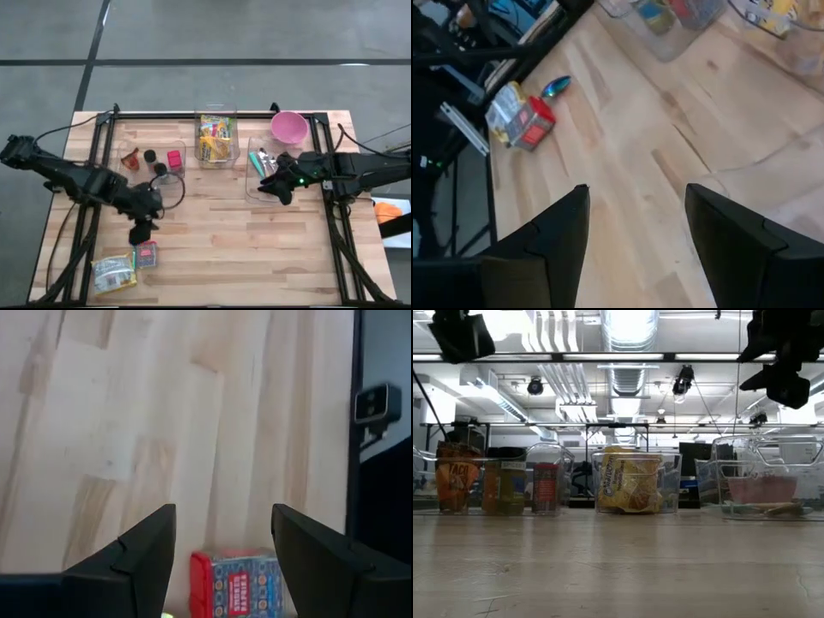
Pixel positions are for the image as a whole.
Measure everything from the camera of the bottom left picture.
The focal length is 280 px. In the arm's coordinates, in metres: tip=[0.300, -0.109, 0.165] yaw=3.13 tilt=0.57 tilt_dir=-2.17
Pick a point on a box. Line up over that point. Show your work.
Box: at (238, 584)
Going straight down, the gripper lands at: (150, 505)
Offset right in the image ≈ 0.074 m
Offset up in the image ≈ -0.071 m
Image right, in the arm's axes = (cos(yaw), sin(yaw)) = (cos(3.13), sin(3.13)) = (-1.000, 0.012)
Image up, in the arm's axes = (-sin(yaw), cos(yaw)) = (-0.012, -1.000)
Move = offset right × image right + offset up × image up = 0.074 × (-1.000, 0.012) + (-0.071) × (-0.012, -1.000) = (-0.073, 0.072) m
Target = tip + move = (0.300, -0.109) + (-0.073, 0.072) = (0.227, -0.037) m
Length of the move = √((-0.073)² + 0.072²) = 0.103 m
Lined up already (within 0.02 m)? 0.103 ≥ 0.02, so no
